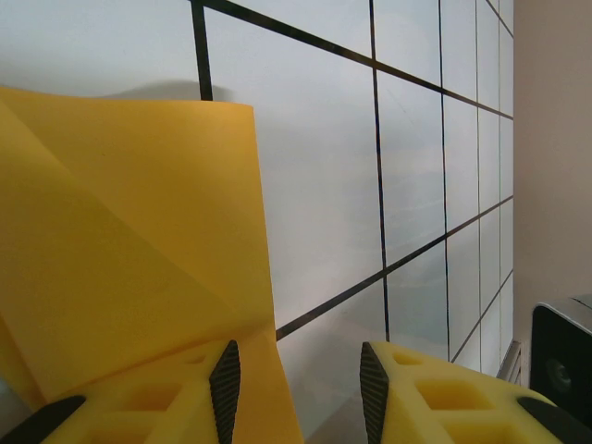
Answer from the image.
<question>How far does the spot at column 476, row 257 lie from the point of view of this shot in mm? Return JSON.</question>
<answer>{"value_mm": 332}</answer>
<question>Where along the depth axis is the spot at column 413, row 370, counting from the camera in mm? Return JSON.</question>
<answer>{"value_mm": 73}</answer>
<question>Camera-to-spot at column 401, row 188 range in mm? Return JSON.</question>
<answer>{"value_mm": 197}</answer>
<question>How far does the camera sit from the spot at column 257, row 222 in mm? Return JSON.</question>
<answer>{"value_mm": 102}</answer>
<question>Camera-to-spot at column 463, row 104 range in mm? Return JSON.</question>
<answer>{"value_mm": 289}</answer>
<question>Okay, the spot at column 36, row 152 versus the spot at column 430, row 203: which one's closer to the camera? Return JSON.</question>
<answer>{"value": "spot at column 36, row 152"}</answer>
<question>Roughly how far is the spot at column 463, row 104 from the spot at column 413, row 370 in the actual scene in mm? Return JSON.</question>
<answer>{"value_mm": 273}</answer>
